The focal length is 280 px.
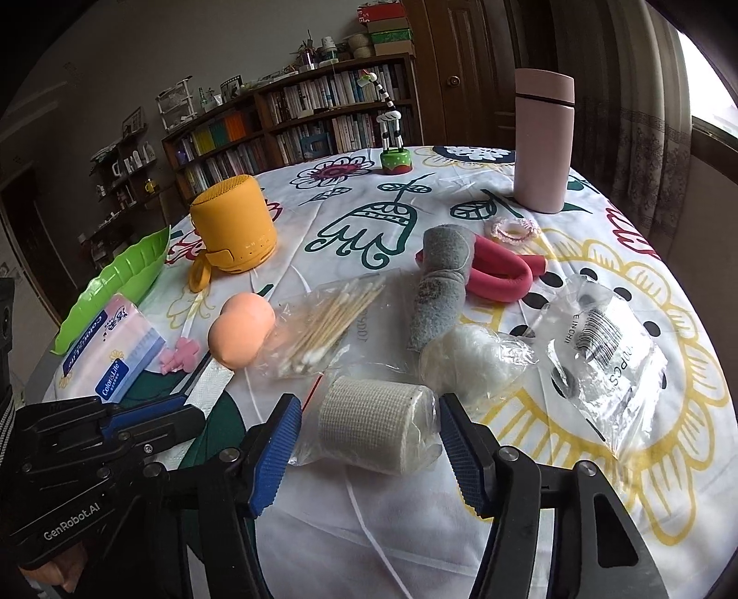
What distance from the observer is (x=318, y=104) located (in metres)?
1.141

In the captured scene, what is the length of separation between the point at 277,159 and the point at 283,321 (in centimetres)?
157.0

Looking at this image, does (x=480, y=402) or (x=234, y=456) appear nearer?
(x=234, y=456)

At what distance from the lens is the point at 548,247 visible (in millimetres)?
203

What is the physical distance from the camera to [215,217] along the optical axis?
0.204m

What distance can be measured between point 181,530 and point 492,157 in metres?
0.548

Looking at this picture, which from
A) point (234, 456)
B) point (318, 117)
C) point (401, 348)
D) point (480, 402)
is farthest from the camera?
point (318, 117)

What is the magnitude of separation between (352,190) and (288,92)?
1.366 meters

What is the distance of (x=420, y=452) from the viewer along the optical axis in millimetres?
96

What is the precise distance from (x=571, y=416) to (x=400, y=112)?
1.506m

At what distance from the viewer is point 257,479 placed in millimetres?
67

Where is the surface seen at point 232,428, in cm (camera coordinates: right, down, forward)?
(-7.9, 6.0, 14.1)

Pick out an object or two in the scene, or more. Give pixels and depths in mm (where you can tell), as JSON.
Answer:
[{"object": "bagged bandage roll", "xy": [369, 426], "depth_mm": 96}, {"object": "clear bag", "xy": [604, 350]}, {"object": "red foam curler", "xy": [503, 272], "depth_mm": 171}, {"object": "rolled grey cloth", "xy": [438, 286], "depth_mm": 152}]

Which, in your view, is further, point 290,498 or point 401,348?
point 401,348

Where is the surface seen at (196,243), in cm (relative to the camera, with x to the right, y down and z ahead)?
(-25.3, -11.9, 34.4)

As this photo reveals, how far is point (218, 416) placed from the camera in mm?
148

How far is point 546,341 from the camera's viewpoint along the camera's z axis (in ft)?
0.476

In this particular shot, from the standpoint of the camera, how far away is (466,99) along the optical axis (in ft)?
3.684
